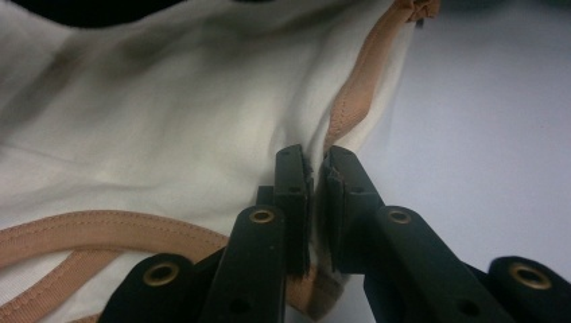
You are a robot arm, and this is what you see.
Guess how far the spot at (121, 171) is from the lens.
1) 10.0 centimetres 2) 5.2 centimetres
1)

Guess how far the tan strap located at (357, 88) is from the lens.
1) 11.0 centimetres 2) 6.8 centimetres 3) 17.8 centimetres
1)

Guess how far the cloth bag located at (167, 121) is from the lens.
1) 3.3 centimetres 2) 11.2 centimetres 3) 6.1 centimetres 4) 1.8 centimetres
2)

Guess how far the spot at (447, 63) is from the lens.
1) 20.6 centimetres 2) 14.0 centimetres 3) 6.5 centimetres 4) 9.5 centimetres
2)

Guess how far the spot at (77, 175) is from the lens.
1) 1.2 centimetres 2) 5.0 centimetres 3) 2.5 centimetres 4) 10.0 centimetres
4)

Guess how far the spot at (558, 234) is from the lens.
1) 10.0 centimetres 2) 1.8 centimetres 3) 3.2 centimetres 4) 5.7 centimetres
1)

